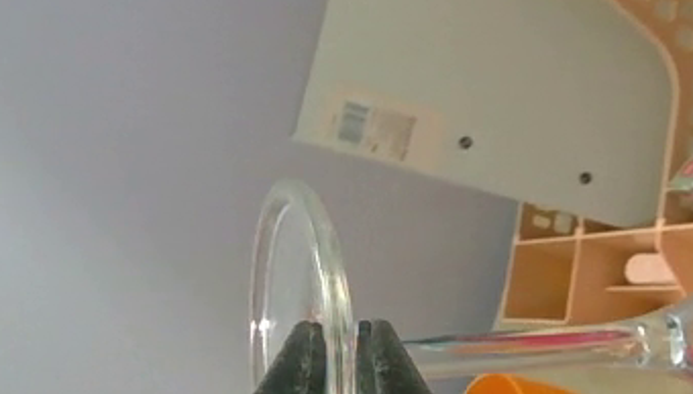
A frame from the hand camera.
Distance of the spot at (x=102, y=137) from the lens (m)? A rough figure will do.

Estimated at 0.74 meters.

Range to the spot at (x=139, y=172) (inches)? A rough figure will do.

About 30 inches.

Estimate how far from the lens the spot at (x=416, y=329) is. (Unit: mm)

Its depth is about 867 millimeters.

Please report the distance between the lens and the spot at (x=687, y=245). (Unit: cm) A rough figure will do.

I'd say 56 centimeters.

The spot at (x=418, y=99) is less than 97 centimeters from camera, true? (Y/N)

Y.

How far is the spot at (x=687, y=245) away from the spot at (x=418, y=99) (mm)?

Estimated: 195 millimeters.

